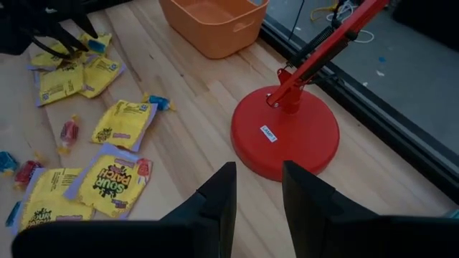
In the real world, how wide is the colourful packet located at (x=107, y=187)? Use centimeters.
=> About 7.6 cm
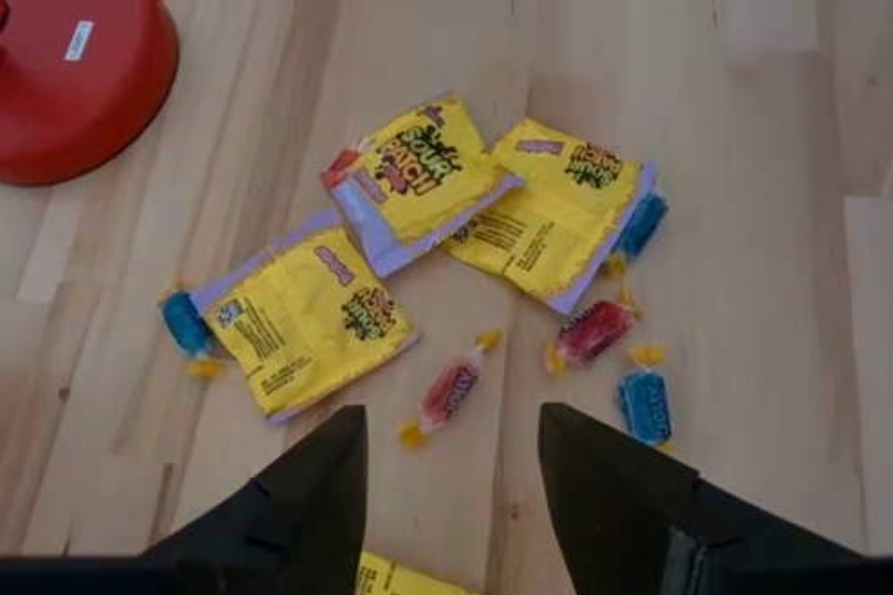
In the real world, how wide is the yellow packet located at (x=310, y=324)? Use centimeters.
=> About 7.1 cm
